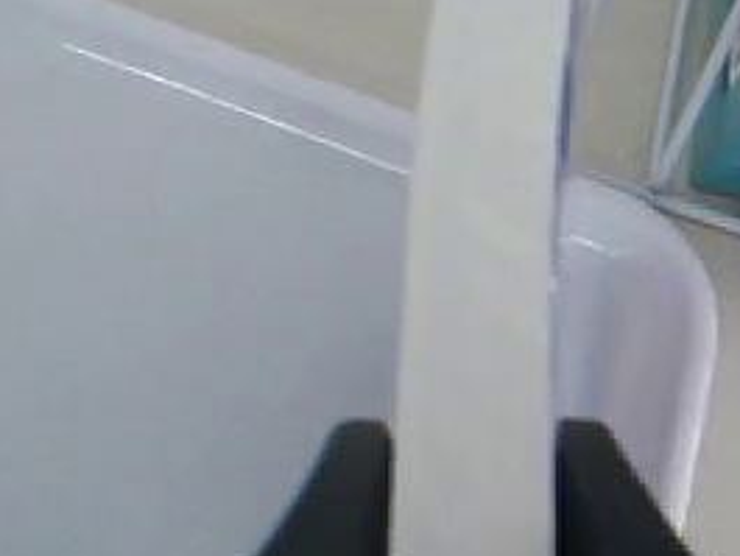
distance the surface at (688, 163) to the blue book at (495, 104) (cm): 26.2
depth margin the surface at (269, 113) over the surface at (431, 549) (cm): 24.1
sensor-to-blue book at (495, 104) distance (cm): 9.9
